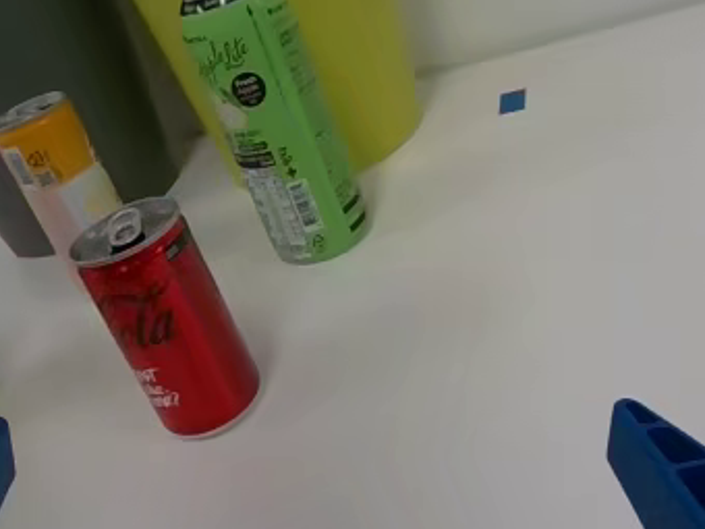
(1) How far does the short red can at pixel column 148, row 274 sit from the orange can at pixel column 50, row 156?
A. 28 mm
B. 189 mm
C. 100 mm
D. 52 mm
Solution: B
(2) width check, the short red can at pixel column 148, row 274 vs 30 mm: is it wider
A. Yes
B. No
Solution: A
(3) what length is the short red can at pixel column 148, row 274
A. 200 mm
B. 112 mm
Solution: B
